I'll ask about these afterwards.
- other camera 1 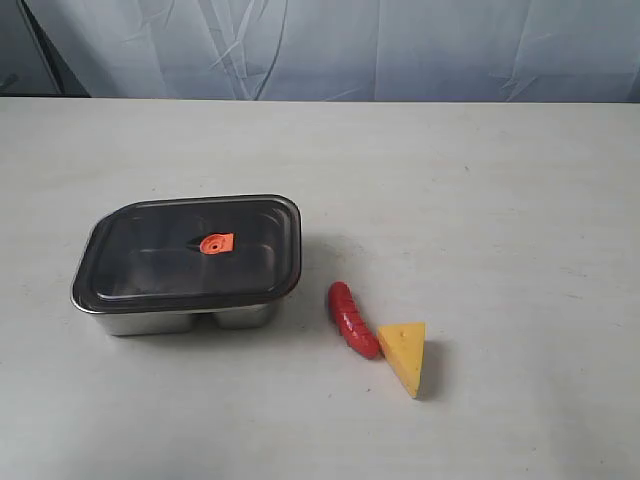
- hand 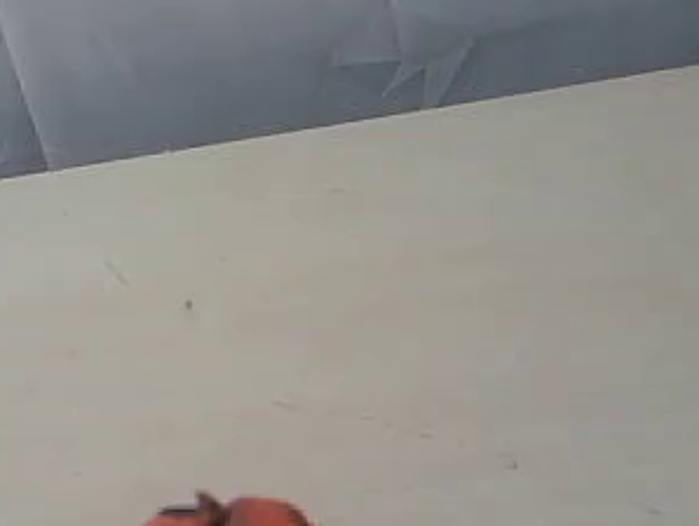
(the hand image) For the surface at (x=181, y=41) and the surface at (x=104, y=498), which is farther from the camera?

The surface at (x=181, y=41)

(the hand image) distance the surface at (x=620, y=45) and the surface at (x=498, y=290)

29 centimetres

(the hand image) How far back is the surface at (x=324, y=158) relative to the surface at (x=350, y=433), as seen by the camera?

21 centimetres

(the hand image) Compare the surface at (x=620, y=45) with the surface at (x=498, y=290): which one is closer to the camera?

The surface at (x=498, y=290)

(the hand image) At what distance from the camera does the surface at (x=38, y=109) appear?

74 centimetres

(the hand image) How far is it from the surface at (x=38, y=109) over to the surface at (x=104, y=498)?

39 centimetres

